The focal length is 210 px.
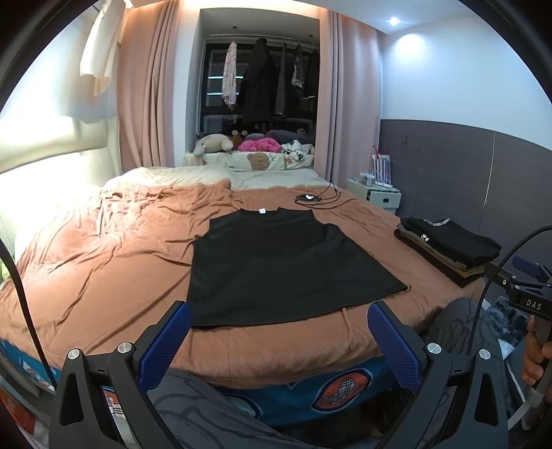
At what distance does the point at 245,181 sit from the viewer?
1483 mm

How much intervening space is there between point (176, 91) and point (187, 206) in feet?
4.63

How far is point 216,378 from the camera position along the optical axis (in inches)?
10.76

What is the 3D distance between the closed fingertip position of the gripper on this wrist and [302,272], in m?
0.40

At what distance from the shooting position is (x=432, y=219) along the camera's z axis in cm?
148.8

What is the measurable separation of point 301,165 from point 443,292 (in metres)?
1.80

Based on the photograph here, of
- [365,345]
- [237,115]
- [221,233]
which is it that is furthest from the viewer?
[237,115]

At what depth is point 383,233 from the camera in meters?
0.79

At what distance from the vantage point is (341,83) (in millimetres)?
1587

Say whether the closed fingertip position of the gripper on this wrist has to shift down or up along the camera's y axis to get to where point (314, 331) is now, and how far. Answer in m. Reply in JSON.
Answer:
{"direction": "down", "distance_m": 0.129}

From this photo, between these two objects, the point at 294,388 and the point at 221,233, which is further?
the point at 221,233

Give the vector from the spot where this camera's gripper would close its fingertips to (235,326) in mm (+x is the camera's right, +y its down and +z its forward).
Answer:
(-75, 118, 220)

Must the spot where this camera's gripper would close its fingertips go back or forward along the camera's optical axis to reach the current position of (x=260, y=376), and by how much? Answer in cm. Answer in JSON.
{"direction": "forward", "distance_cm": 16.5}

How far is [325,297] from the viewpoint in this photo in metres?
0.43

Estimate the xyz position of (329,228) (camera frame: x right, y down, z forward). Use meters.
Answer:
(0.185, -0.043, 0.754)

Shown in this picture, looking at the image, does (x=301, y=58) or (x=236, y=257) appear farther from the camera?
(x=301, y=58)

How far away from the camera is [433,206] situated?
4.808 ft

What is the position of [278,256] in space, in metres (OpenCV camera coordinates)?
(0.001, 0.044, 0.587)

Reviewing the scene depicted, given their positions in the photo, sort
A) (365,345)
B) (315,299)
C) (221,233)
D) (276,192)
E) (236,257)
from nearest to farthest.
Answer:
(365,345) < (315,299) < (236,257) < (221,233) < (276,192)

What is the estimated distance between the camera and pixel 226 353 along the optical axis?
30.0cm

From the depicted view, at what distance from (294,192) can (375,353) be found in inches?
38.87

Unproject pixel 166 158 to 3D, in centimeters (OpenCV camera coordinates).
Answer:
(-102.5, -75.0, 166.5)

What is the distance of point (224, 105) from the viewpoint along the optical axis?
2.37 m

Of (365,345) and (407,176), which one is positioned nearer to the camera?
(365,345)

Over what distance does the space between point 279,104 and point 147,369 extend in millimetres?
2401

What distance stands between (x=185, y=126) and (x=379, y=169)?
192.2 centimetres

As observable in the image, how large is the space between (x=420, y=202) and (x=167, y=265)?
196.5 centimetres
